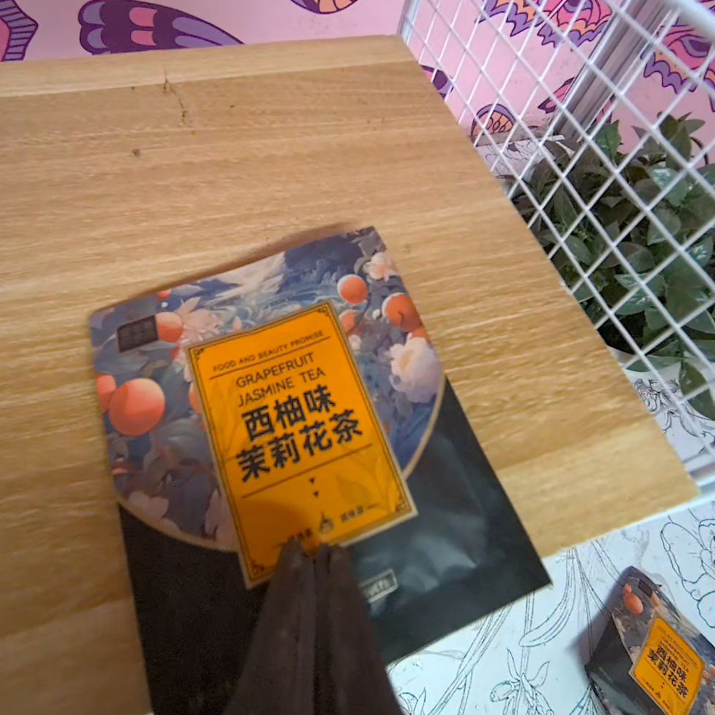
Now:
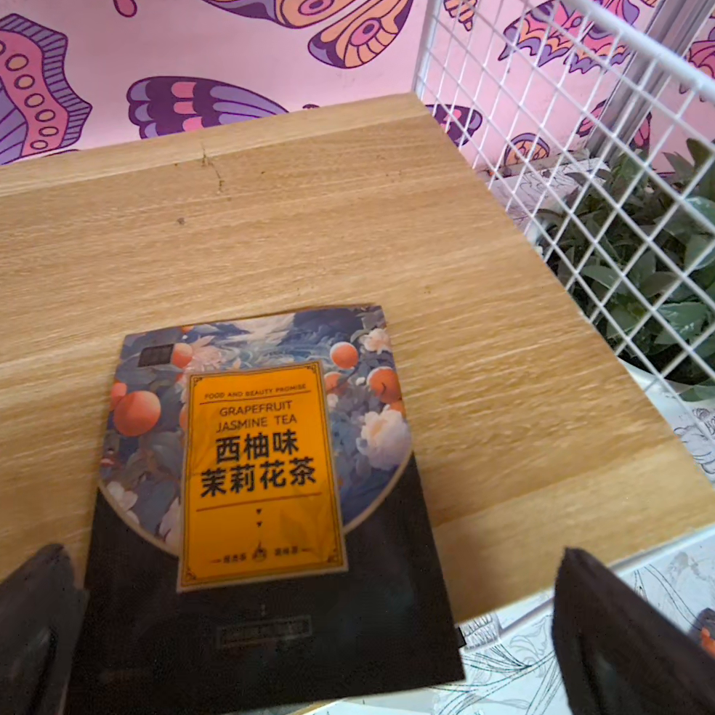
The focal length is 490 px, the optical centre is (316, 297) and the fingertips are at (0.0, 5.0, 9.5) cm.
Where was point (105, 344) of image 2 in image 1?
[43, 286]
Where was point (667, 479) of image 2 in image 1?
[640, 458]
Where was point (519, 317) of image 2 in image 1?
[501, 284]
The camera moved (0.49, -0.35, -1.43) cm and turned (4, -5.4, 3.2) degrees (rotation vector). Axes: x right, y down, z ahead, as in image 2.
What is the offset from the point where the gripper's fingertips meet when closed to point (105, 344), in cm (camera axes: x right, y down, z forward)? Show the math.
In image 1: (43, 286)
Lens distortion: small, but non-square pixels can throw off triangulation
Depth by eye ≈ 15.4 cm
Right of the camera = (x − centre x) × depth ÷ focal length = (105 − 316) × 15.4 ÷ 490 = -6.6 cm
Down from the camera = (y − centre y) × depth ÷ focal length = (344 − 297) × 15.4 ÷ 490 = 1.5 cm
From the fingertips = (right, down, depth) − fingertips = (-6.6, 1.5, 15.4) − (0.0, 5.0, 9.5) = (-6.6, -3.5, 5.9) cm
Between the fingers? no
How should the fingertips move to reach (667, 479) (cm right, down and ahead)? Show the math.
In image 1: (640, 458)
Lens distortion: small
Corrected for the turn = (640, 458) rotated by (-4, 5.4, -3.2) degrees = (732, 489)
Disparity in x = 732 − 667 = 65 px
Pixels from centre = 732 − 316 = 416 px
Depth = (focal length × move right − pixels from centre × move ahead) ÷ disparity = (490 × 0.49 − 416 × (-1.43)) ÷ 65 = (240.1 − (-594.88)) ÷ 65 = 834.98 ÷ 65 = 12.8 cm
Right of the camera ≈ 9.2 cm
Down from the camera ≈ 4.5 cm
From the fingertips = (right, down, depth) − fingertips = (9.2, 4.5, 12.8) − (0.0, 5.0, 9.5) = (9.2, -0.5, 3.3) cm
Between the fingers? no
